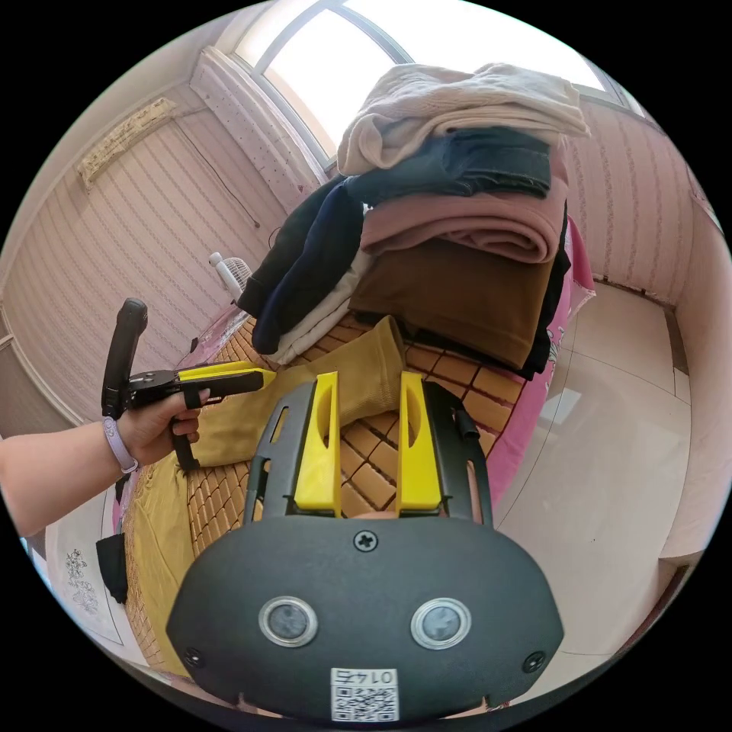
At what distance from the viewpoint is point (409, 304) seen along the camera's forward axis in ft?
0.558

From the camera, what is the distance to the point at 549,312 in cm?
10.9

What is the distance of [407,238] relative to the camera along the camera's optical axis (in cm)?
15.2

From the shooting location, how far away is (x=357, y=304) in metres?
0.220

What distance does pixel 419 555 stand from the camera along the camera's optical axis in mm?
40

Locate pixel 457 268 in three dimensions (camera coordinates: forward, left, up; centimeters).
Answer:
(13.8, -6.8, 7.7)

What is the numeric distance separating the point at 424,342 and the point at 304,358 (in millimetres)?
163

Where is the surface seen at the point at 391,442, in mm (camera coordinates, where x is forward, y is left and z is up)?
(154, -19, -52)

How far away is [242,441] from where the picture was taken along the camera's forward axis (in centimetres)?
23.4

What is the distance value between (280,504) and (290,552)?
1.9 cm

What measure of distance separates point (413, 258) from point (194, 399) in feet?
0.817

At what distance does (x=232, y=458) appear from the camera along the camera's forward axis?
22.5 cm

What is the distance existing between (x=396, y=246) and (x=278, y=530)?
0.652 feet

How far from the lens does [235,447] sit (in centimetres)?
23.4

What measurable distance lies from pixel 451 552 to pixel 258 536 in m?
0.050

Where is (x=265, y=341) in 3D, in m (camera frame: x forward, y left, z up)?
(0.252, 0.127, 0.040)

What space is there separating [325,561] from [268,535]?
0.055 feet

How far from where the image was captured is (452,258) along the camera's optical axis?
0.460 ft
